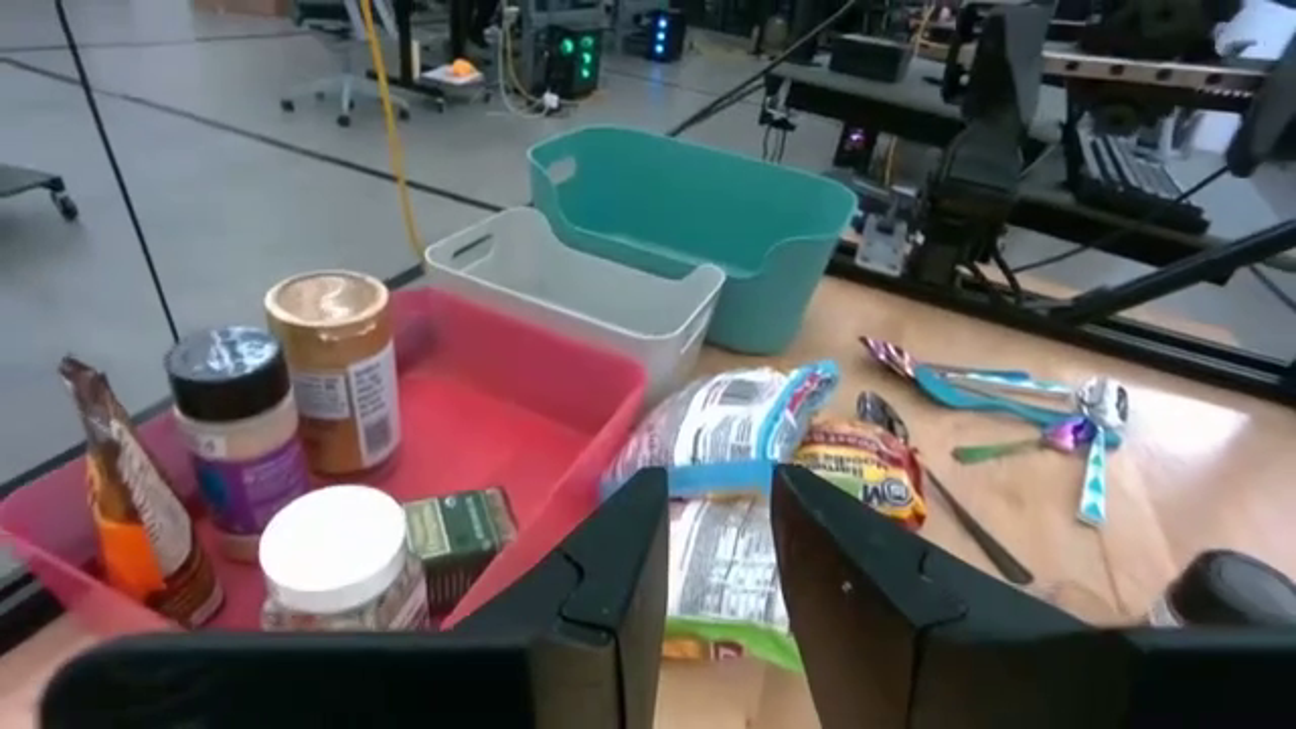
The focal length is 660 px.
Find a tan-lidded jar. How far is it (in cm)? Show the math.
Position in the image: (327, 304)
Edge pixels: (324, 272), (346, 472)
Size in pixels = sqrt((346 - 324)**2 + (472 - 272)**2) = 201 px
Actual size ~ 10.8 cm
Depth = focal length * actual size / size in pixels = 660 * 10.8 / 201 = 35.5 cm
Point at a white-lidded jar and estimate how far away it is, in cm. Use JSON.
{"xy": [339, 565], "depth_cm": 20.5}
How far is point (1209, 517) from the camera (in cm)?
47.0
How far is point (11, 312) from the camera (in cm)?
180.2
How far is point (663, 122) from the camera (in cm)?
431.2
